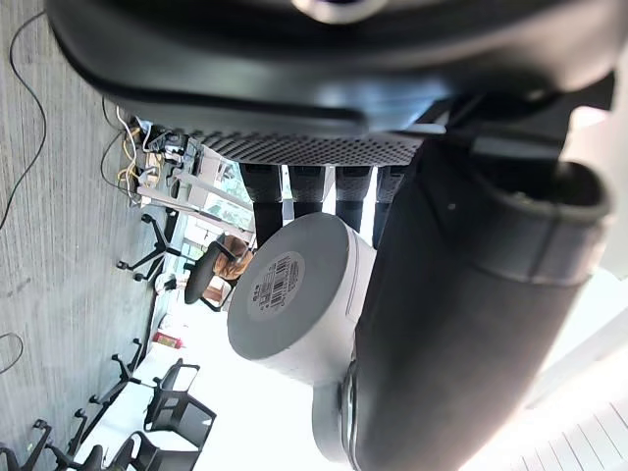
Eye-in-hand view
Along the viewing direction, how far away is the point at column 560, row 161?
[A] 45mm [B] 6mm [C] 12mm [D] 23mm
[A]
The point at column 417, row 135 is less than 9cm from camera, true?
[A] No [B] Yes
[B]
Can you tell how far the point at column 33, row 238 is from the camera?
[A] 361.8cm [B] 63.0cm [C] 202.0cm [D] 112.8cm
[D]
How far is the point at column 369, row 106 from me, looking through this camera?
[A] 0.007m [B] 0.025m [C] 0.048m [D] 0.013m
[C]
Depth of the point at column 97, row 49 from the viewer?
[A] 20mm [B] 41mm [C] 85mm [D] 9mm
[B]
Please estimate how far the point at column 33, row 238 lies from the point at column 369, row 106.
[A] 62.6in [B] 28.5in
[A]
